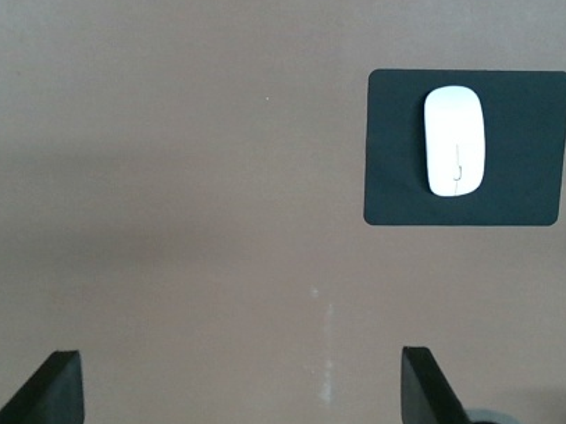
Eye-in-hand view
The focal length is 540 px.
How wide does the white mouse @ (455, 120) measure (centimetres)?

about 5.8 cm

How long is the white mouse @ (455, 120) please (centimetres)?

about 11.0 cm

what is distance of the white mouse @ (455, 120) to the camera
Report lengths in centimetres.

about 53.2 cm

